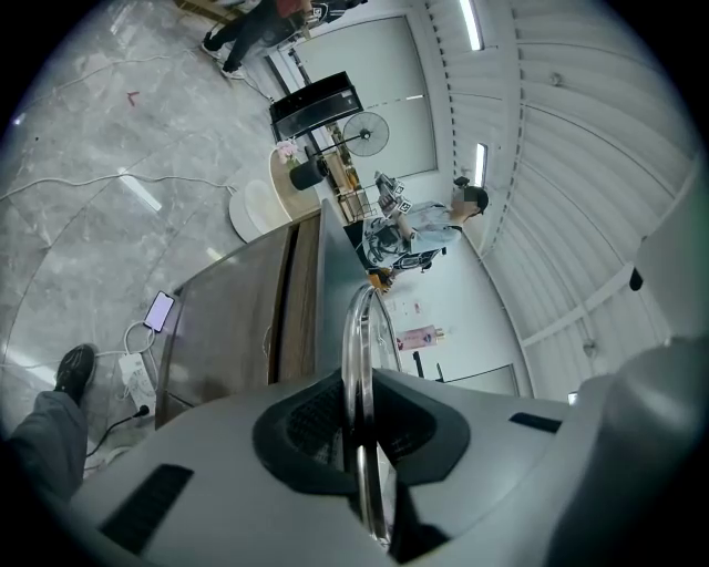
Query: What's the camera's distance to point column 437, row 197, in metres? A rough figure will do.
Result: about 3.9 meters
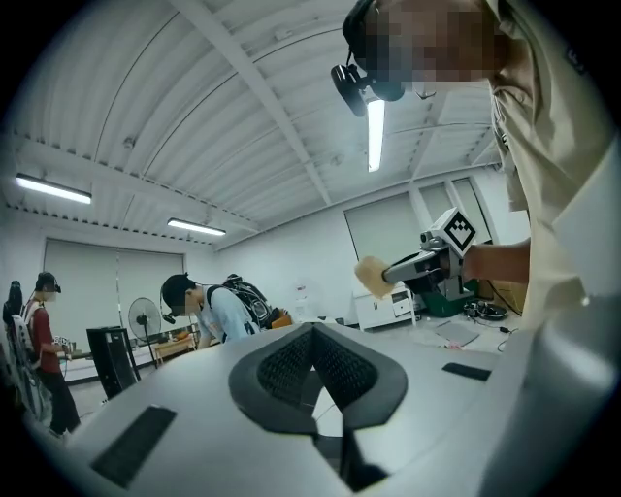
Query: What's the camera's distance to point column 212, row 212, in metres? A rough figure will do.
Result: about 2.5 meters
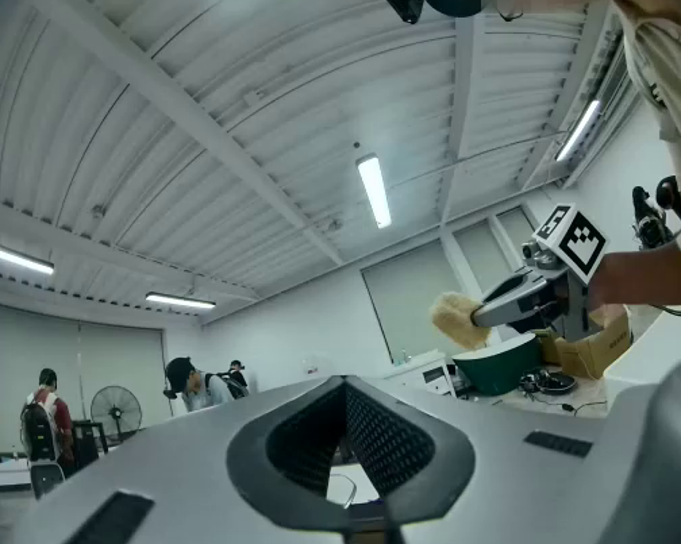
Query: What's the camera's distance to point column 369, row 147, in metres? A rough figure will do.
Result: about 1.8 meters
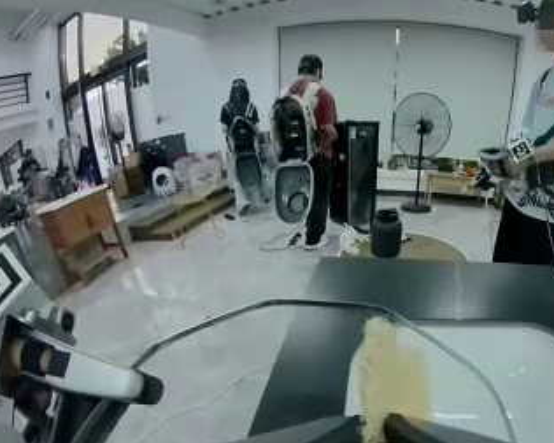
Query: What's the camera's distance to point column 248, row 344, in metres? A rough figure will do.
Result: about 1.4 meters
